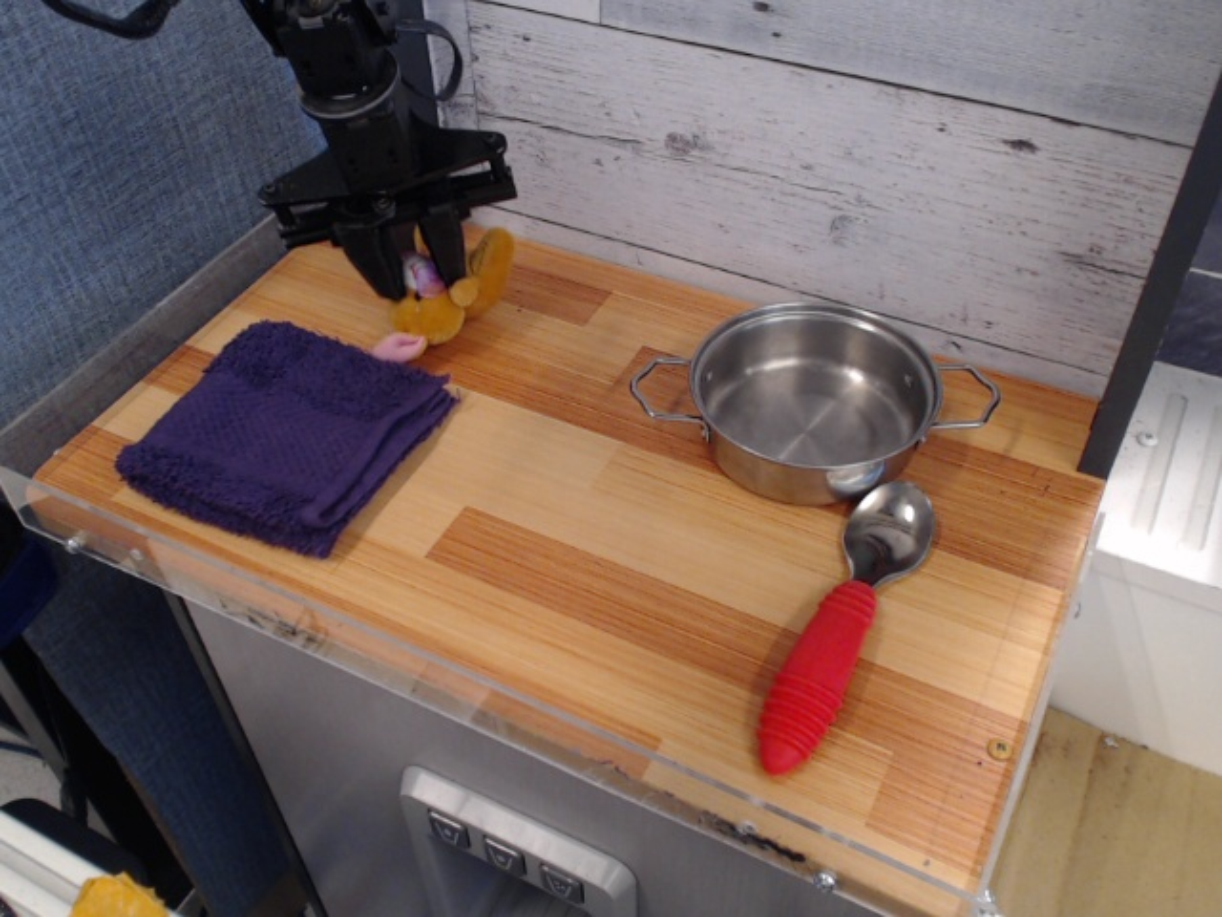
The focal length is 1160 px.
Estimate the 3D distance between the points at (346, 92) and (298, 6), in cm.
3.3
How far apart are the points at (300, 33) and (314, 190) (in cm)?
7.9
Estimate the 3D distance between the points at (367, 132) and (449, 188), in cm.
4.7
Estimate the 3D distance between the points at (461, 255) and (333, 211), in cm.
5.7
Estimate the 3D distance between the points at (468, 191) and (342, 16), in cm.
10.0
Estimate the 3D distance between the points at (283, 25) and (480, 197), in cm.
11.2
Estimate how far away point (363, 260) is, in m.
0.49
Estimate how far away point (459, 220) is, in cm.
48.4
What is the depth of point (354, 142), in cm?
44.5
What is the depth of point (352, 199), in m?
0.48
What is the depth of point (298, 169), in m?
0.48
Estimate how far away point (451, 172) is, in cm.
48.0
